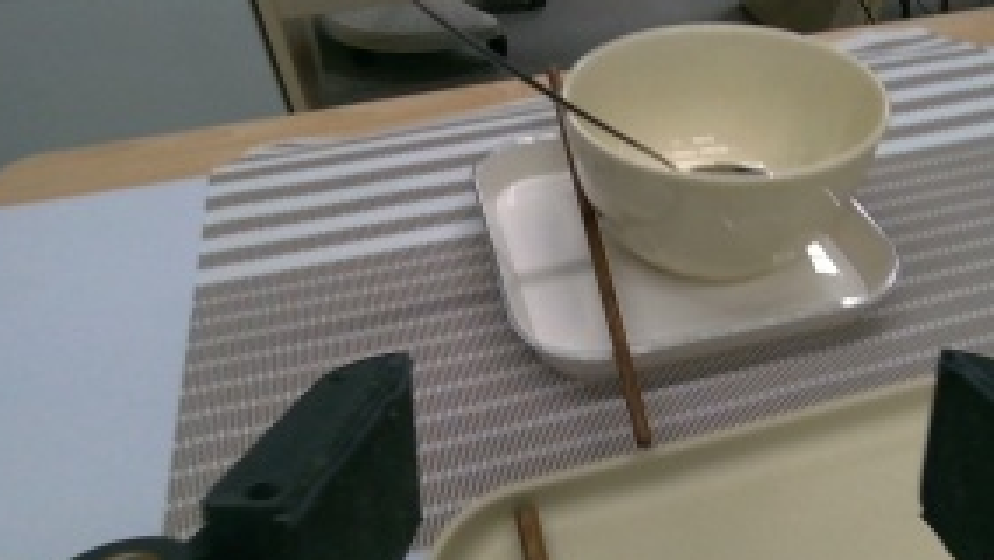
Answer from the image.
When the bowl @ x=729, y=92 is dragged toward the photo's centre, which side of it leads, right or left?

left

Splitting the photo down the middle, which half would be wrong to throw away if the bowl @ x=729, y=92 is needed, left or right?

right

